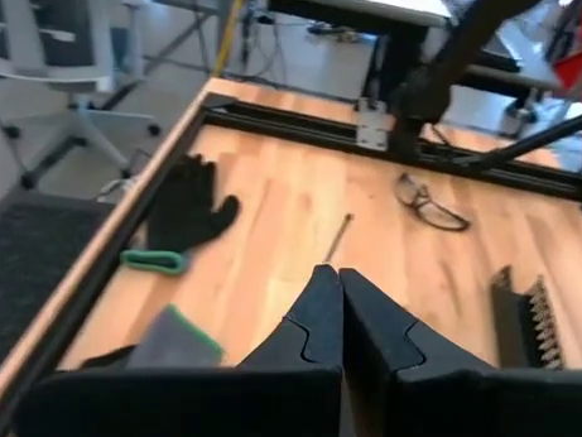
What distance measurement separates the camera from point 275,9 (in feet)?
3.215

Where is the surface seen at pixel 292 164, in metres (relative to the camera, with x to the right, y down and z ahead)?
(0.003, -0.090, 0.694)

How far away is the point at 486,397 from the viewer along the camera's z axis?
0.036 meters

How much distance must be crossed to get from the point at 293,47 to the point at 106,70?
2014 millimetres

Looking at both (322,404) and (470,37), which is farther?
(470,37)

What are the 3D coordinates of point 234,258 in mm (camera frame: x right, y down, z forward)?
(-72, 51, 528)

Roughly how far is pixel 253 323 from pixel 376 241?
0.225m

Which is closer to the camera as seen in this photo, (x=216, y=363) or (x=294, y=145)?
(x=216, y=363)

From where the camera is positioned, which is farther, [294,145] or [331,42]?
[331,42]

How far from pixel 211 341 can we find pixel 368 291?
35.3cm

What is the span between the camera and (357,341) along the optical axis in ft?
0.261

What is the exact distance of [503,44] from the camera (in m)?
1.057

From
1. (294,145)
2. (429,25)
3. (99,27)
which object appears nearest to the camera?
(294,145)

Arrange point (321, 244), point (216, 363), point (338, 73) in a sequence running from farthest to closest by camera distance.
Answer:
1. point (338, 73)
2. point (321, 244)
3. point (216, 363)

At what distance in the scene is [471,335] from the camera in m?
0.491

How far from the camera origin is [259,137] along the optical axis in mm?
741

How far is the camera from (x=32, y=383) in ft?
1.208

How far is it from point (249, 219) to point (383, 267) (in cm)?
19.8

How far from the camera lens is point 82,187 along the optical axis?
1745 mm

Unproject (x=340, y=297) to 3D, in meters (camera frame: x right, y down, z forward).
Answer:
(0.010, 0.016, 0.085)

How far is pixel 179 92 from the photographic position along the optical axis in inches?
98.83

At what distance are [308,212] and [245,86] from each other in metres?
0.393

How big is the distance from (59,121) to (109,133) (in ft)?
0.782
